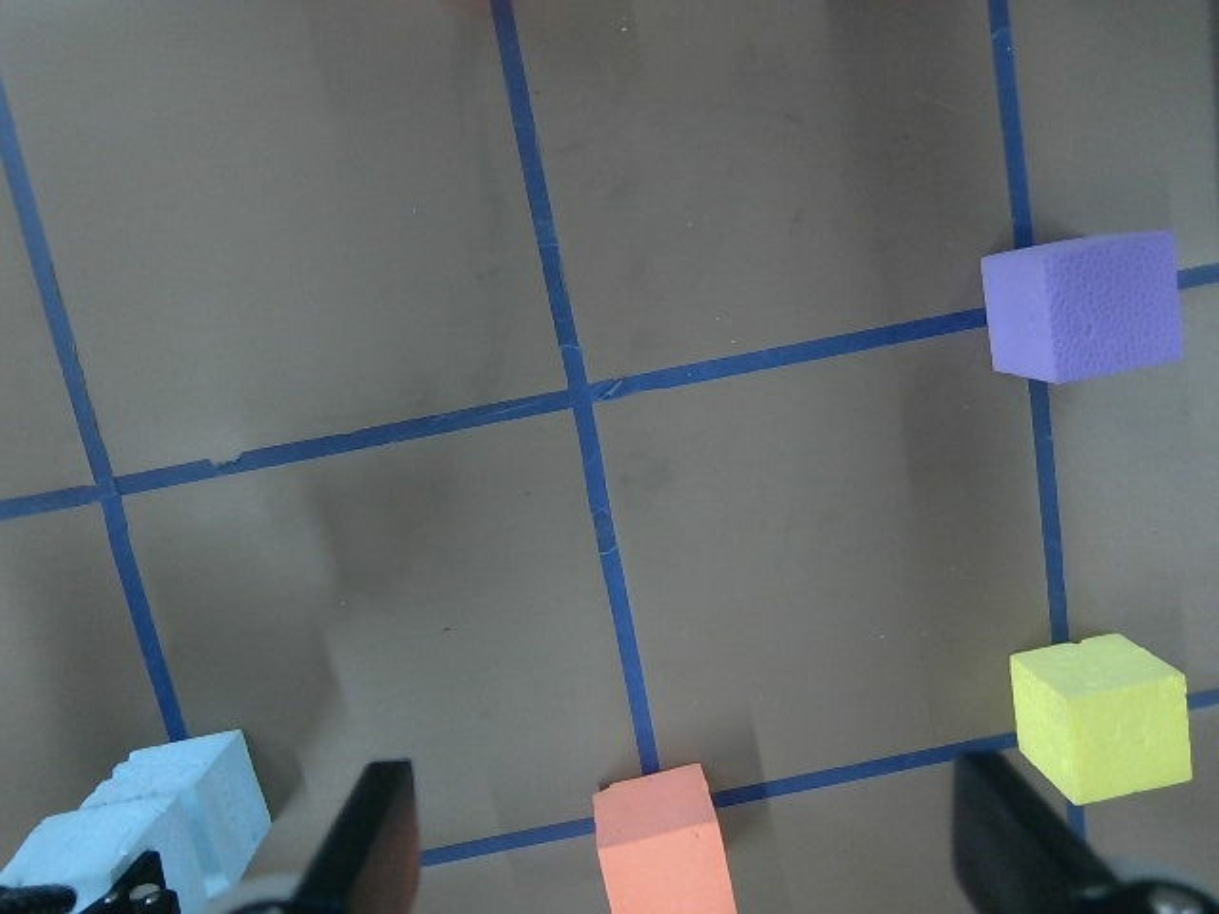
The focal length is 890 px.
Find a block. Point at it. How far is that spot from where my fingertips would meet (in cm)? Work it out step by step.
Where the fingertips would meet: pixel (678, 775), depth ≈ 16.0 cm
Block: pixel (1080, 309), depth ≈ 39.3 cm
Forward = object depth - fingertip depth = 39.3 - 16.0 = 23.3 cm
Right of the fingertips ≈ 19.6 cm
Down from the fingertips ≈ -12.3 cm
Total distance = sqrt(forward^2 + right^2 + down^2) = sqrt(23.3^2 + 19.6^2 + (-12.3)^2) = 32.8 cm
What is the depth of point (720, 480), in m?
0.46
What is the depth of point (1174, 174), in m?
0.45
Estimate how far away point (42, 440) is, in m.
0.44
